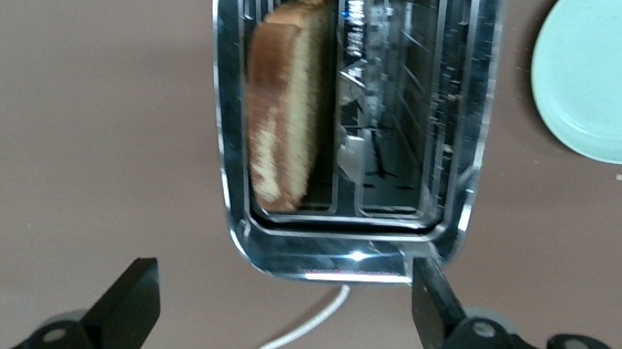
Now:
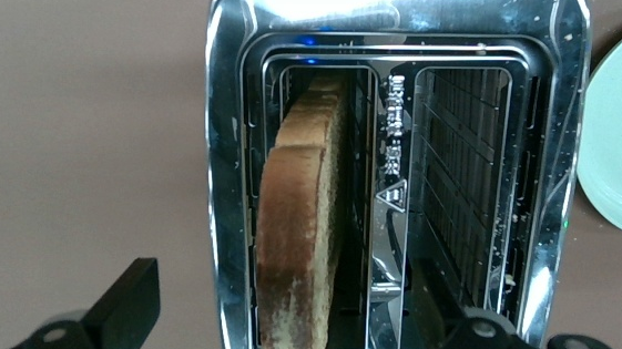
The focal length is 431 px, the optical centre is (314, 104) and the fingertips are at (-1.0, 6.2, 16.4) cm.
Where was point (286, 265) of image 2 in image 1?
[268, 97]
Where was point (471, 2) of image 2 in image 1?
out of view
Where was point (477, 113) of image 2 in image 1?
[427, 19]
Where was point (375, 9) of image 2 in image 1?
out of view
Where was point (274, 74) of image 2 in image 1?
out of view
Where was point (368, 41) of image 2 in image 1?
out of view
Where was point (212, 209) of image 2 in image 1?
[218, 82]
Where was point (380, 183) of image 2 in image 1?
[343, 62]
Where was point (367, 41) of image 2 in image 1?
out of view
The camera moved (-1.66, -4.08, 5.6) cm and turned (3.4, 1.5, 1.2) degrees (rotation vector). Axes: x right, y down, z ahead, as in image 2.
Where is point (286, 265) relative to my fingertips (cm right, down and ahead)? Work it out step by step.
Match in image 1: (268, 97)
Lens distortion: small
Without the rotation = (268, 97) rotated by (-3.4, -1.5, -1.2) degrees = (257, 124)
Disparity in y = 124 − 265 = -141 px
Pixels from centre = 124 − 104 = 20 px
Depth = (focal length × move down − pixels from centre × move ahead) / disparity = (431 × (-4.08) − 20 × 5.6) / (-141) = (-1758.48 − 112) / (-141) = -1870.48 / (-141) = 13.3 cm
Right of the camera = (x − centre x) × depth / focal length = (286 − 314) × 13.3 / 431 = -0.9 cm
Down from the camera = (y − centre y) × depth / focal length = (265 − 104) × 13.3 / 431 = 5.0 cm
Offset = (right, down, depth) − fingertips = (-0.9, 5.0, 13.3) − (-1.0, 6.2, 16.4) = (0.1, -1.2, -3.1) cm
Between the fingers? maybe
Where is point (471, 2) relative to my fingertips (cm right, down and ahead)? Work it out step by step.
Match in image 1: out of view, so can't triangulate
Estimated depth ≈ 15.5 cm
Right of the camera = (x − centre x) × depth / focal length = (471 − 314) × 15.5 / 431 = 5.6 cm
Down from the camera = (y − centre y) × depth / focal length = (2 − 104) × 15.5 / 431 = -3.7 cm
Offset = (right, down, depth) − fingertips = (5.6, -3.7, 15.5) − (-1.0, 6.2, 16.4) = (6.6, -9.9, -0.9) cm
Between the fingers? no
